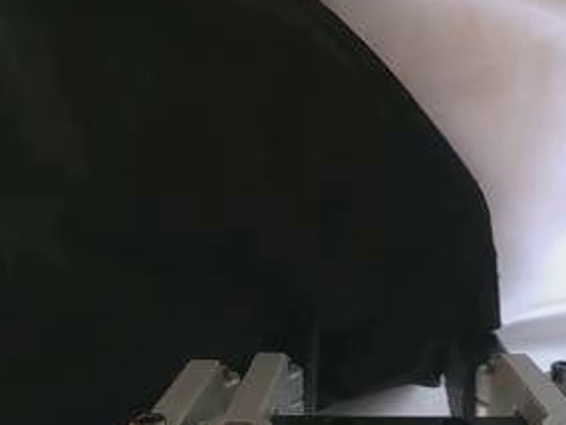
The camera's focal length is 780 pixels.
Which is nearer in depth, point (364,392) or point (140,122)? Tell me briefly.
Point (364,392) is nearer.
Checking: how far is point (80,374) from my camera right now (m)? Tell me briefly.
The depth is 0.241 m.
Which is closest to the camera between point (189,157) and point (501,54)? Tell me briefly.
Pretty sure it's point (501,54).
